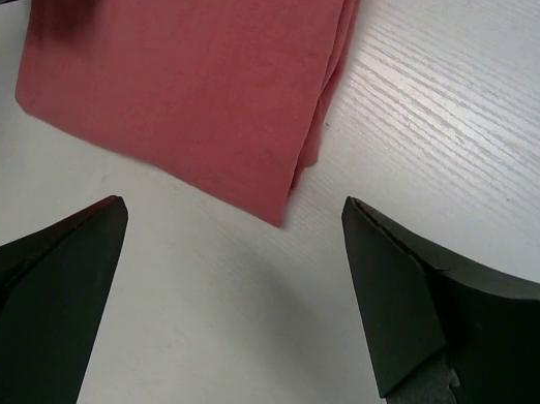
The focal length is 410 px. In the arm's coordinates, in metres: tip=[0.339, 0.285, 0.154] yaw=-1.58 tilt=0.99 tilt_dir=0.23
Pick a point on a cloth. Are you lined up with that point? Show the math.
Cloth: at (193, 65)
Where the gripper would land if lowered vertically: (310, 198)
Error right in the image ≈ -0.079 m
Error up in the image ≈ 0.094 m
Image right, in the arm's axes = (cos(yaw), sin(yaw)) = (cos(-1.58), sin(-1.58)) = (-0.009, -1.000)
Image up, in the arm's axes = (-sin(yaw), cos(yaw)) = (1.000, -0.009)
Move = error right · image right + error up · image up = -0.079 · (-0.009, -1.000) + 0.094 · (1.000, -0.009) = (0.095, 0.078) m
Target = tip + move = (0.339, 0.285) + (0.095, 0.078) = (0.434, 0.363) m
Distance to move = √(0.095² + 0.078²) = 0.123 m
Lined up (within 0.02 m)? 0.123 ≥ 0.02, so no
